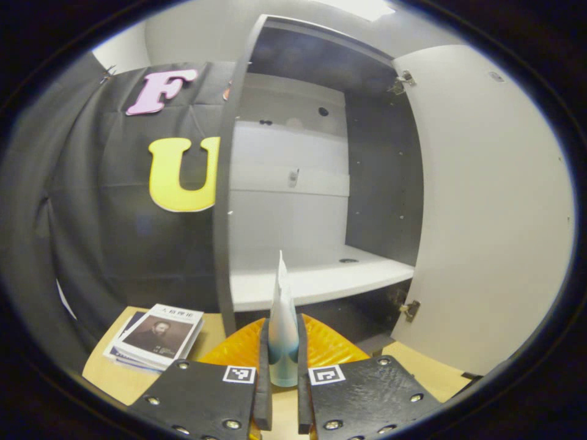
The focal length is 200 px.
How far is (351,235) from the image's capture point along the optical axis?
1.915 feet

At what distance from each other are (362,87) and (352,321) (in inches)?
31.25

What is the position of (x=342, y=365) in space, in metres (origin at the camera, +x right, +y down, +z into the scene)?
(0.023, 0.073, 0.062)

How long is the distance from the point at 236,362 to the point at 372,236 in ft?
1.615

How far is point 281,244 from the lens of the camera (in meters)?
0.539

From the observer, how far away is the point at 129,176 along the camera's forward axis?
0.511 metres

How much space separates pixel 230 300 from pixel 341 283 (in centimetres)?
16.2

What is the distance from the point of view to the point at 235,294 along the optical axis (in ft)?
0.722

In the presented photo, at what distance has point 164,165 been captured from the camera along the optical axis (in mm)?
562

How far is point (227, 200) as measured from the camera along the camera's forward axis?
18.3 cm

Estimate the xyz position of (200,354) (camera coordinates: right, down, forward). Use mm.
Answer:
(-257, 437, 380)

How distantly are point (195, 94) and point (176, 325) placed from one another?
1.000 metres

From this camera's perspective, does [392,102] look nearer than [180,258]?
Yes

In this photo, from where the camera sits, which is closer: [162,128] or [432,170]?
[432,170]

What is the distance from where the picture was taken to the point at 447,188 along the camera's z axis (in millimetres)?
268

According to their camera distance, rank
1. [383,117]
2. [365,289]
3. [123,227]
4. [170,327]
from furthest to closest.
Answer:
[123,227]
[383,117]
[170,327]
[365,289]

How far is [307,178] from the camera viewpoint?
545mm

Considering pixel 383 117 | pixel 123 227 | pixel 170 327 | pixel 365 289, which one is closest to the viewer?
pixel 365 289

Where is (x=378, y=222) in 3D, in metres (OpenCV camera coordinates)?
(0.222, 0.005, 0.474)

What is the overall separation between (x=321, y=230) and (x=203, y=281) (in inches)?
18.18

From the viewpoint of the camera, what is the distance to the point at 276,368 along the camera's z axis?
80 mm

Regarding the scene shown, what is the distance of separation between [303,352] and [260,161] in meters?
0.500

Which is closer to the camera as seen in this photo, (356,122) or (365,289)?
(365,289)
